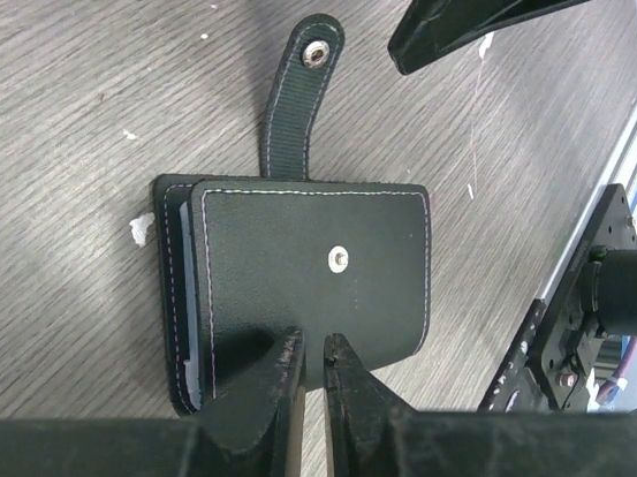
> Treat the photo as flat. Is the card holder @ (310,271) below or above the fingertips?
Above.
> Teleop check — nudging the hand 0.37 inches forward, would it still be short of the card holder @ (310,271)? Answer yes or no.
Yes.
